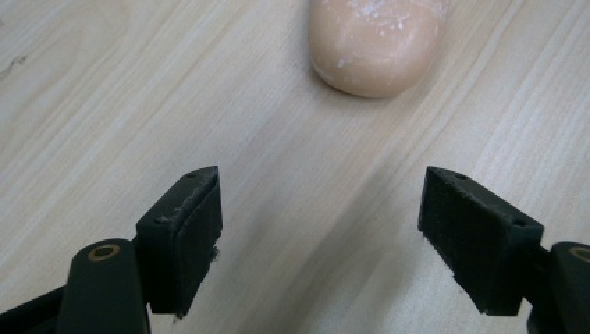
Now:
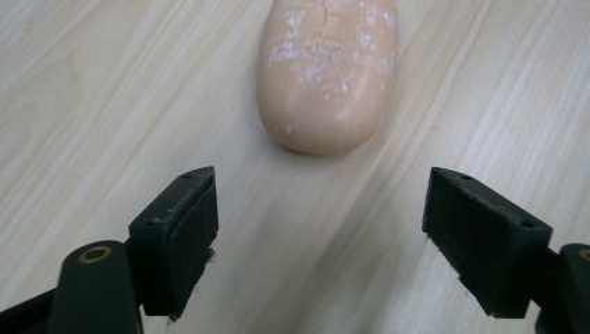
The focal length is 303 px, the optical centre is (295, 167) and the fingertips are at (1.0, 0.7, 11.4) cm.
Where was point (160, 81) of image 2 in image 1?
[208, 18]
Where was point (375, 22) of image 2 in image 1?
out of view
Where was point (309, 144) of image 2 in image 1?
[360, 79]
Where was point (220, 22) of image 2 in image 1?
out of view
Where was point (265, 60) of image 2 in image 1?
out of view
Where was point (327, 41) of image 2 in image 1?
out of view
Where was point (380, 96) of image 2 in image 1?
[433, 39]
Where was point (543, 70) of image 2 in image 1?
out of view
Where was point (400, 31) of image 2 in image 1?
out of view
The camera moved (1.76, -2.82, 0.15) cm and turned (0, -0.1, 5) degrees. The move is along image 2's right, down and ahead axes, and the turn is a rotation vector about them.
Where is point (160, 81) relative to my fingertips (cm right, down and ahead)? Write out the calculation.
In image 1: (208, 18)
Lens distortion: small
Without the rotation = (208, 18) rotated by (0, 0.1, -5) degrees = (196, 26)
Parallax in y = 26 - 81 = -55 px
Pixels from centre = 26 - 167 = -141 px
Depth = (focal length · move down - pixels from centre · move ahead) / parallax = (303 · (-2.82) - (-141) · 0.15) / (-55) = (-854.46 - (-21.15)) / (-55) = -833.31 / (-55) = 15.2 cm
Right of the camera = (x - centre x) · depth / focal length = (160 - 295) · 15.2 / 303 = -6.8 cm
Down from the camera = (y - centre y) · depth / focal length = (81 - 167) · 15.2 / 303 = -4.3 cm
Offset = (right, down, depth) - fingertips = (-6.8, -4.3, 15.2) - (1.0, 0.7, 11.4) = (-7.8, -5.0, 3.8) cm
Between the fingers? no
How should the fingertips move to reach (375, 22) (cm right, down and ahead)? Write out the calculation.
In image 1: out of view, so can't triangulate
Depth by eye ≈ 12.2 cm
Right of the camera = (x - centre x) · depth / focal length = (375 - 295) · 12.2 / 303 = 3.2 cm
Down from the camera = (y - centre y) · depth / focal length = (22 - 167) · 12.2 / 303 = -5.8 cm
Offset = (right, down, depth) - fingertips = (3.2, -5.8, 12.2) - (1.0, 0.7, 11.4) = (2.2, -6.5, 0.8) cm
Between the fingers? no
